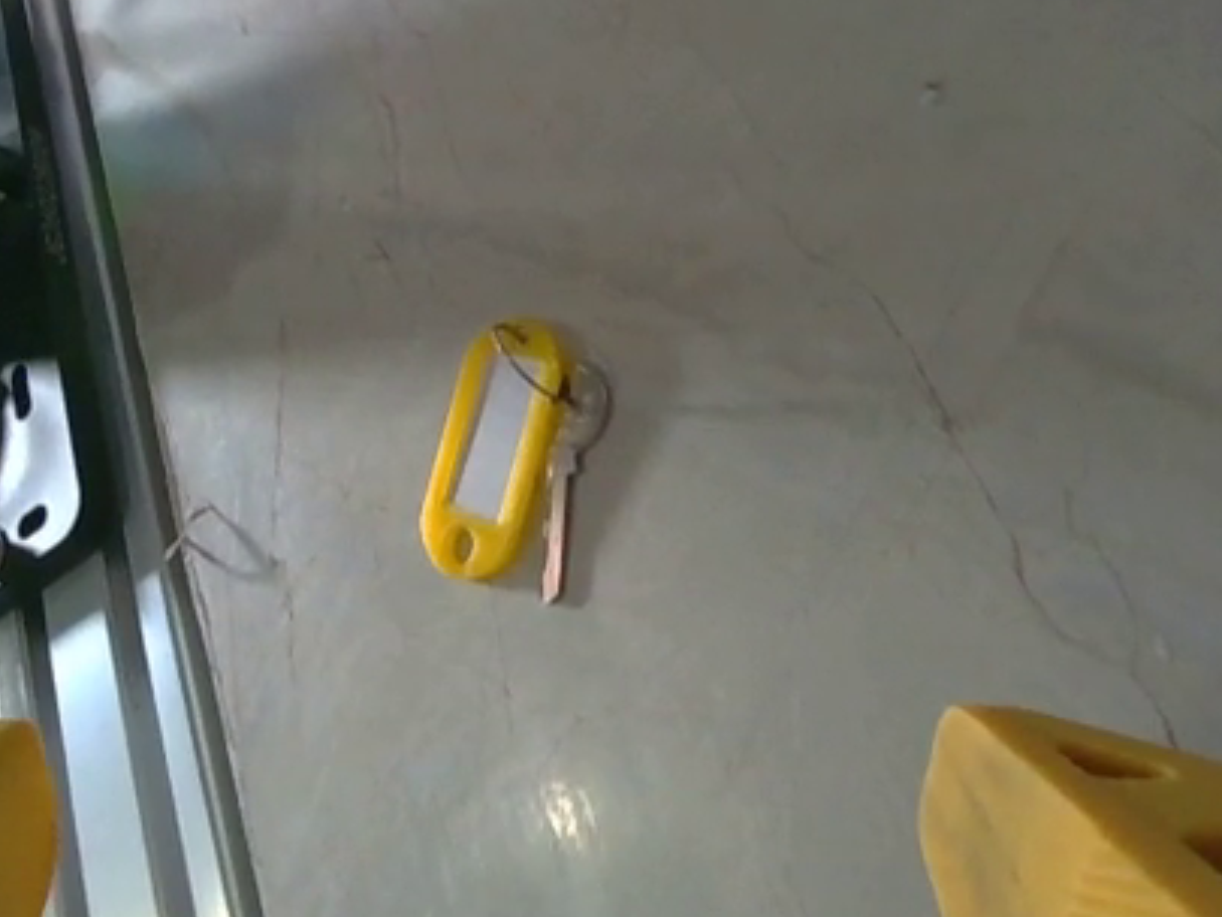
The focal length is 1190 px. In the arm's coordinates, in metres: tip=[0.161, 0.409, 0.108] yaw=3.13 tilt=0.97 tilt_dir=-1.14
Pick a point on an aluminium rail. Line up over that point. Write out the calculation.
Aluminium rail: pixel (143, 650)
Where the gripper would land: (842, 791)
Gap right in the image: about -0.149 m
Gap up in the image: about 0.030 m
Image right, in the arm's axes = (cos(yaw), sin(yaw)) = (cos(3.13), sin(3.13)) = (-1.000, 0.012)
Image up, in the arm's axes = (-sin(yaw), cos(yaw)) = (-0.012, -1.000)
Move = gap right * image right + gap up * image up = -0.149 * (-1.000, 0.012) + 0.030 * (-0.012, -1.000) = (0.149, -0.032) m
New position = tip + move = (0.161, 0.409) + (0.149, -0.032) = (0.310, 0.377) m
Length of the move = sqrt(0.149^2 + (-0.032)^2) = 0.152 m
Lined up already (within 0.02 m)? 0.152 >= 0.02, so no
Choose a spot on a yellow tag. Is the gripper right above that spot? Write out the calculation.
Yellow tag: pixel (493, 450)
Where the gripper would land: (842, 791)
Gap right in the image: about -0.057 m
Gap up in the image: about 0.059 m
Image right, in the arm's axes = (cos(yaw), sin(yaw)) = (cos(3.13), sin(3.13)) = (-1.000, 0.012)
Image up, in the arm's axes = (-sin(yaw), cos(yaw)) = (-0.012, -1.000)
Move = gap right * image right + gap up * image up = -0.057 * (-1.000, 0.012) + 0.059 * (-0.012, -1.000) = (0.056, -0.060) m
New position = tip + move = (0.161, 0.409) + (0.056, -0.060) = (0.217, 0.349) m
Length of the move = sqrt(0.056^2 + (-0.060)^2) = 0.082 m
Lined up (within 0.02 m)? 0.082 >= 0.02, so no
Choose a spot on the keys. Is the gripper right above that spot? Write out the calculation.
Keys: pixel (559, 490)
Where the gripper would land: (842, 791)
Gap right in the image: about -0.044 m
Gap up in the image: about 0.049 m
Image right, in the arm's axes = (cos(yaw), sin(yaw)) = (cos(3.13), sin(3.13)) = (-1.000, 0.012)
Image up, in the arm's axes = (-sin(yaw), cos(yaw)) = (-0.012, -1.000)
Move = gap right * image right + gap up * image up = -0.044 * (-1.000, 0.012) + 0.049 * (-0.012, -1.000) = (0.043, -0.050) m
New position = tip + move = (0.161, 0.409) + (0.043, -0.050) = (0.204, 0.359) m
Length of the move = sqrt(0.043^2 + (-0.050)^2) = 0.066 m
Lined up (within 0.02 m)? 0.066 >= 0.02, so no
